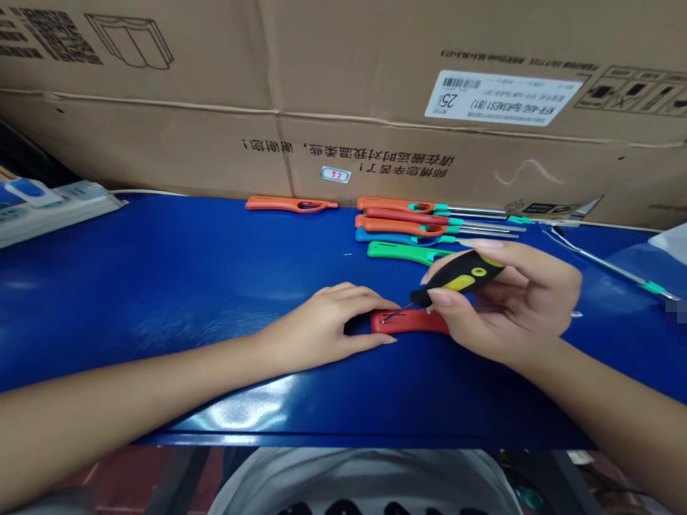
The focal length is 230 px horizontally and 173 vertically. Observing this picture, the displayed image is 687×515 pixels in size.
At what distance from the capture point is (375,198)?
1.240 feet

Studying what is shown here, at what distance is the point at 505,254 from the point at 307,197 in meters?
0.354

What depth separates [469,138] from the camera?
0.911 ft

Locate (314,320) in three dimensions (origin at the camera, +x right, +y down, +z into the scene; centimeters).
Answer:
(-2.5, 7.2, 20.0)

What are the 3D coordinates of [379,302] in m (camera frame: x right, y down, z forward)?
(0.037, 0.060, 0.229)

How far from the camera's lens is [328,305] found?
209 mm

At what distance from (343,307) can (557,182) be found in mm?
405

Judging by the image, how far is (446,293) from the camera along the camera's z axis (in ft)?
0.426

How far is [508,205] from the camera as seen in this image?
0.392m

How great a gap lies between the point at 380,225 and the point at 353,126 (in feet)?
0.529

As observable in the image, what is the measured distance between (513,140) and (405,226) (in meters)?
0.183

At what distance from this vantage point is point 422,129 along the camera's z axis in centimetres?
27.1

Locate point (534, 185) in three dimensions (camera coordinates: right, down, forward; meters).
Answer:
(0.293, -0.146, 0.343)

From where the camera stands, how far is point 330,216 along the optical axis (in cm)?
39.6

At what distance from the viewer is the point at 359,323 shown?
26.2cm

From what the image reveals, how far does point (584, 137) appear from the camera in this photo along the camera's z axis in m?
0.264
